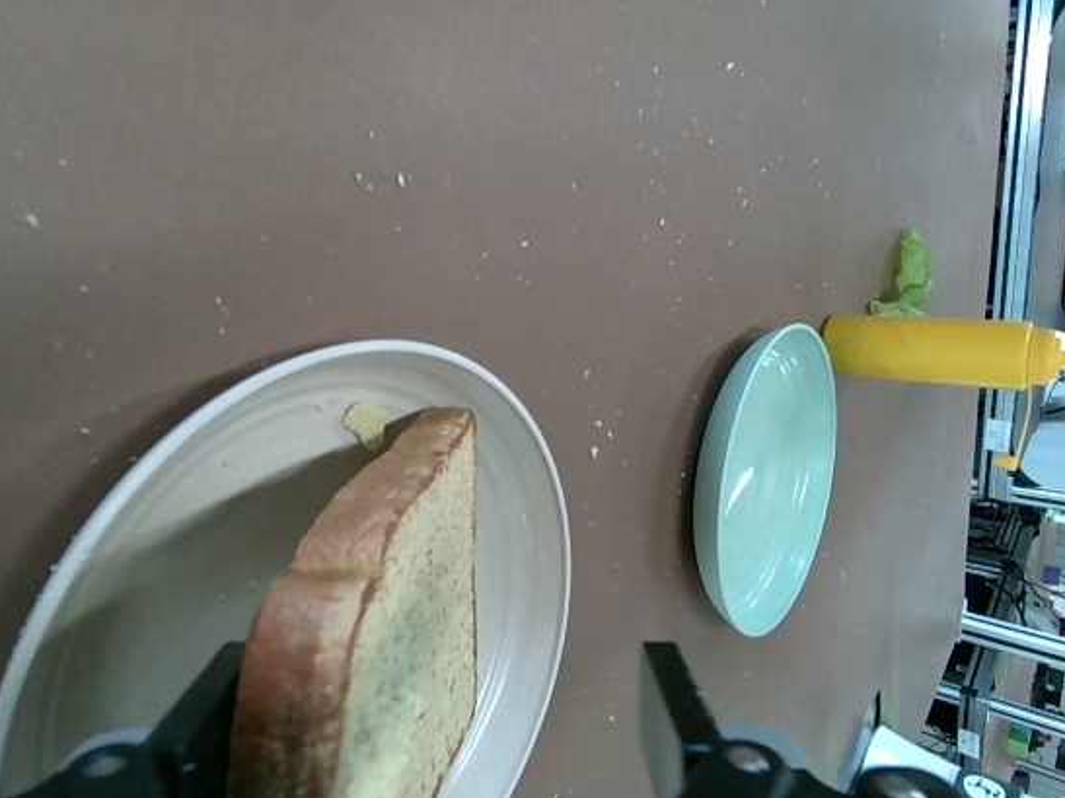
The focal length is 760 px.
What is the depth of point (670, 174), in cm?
38.0
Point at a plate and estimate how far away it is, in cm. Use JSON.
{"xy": [770, 442], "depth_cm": 50.7}
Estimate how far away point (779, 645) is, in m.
0.59
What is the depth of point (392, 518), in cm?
16.5
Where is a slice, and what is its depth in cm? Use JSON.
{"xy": [359, 680], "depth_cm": 14.0}
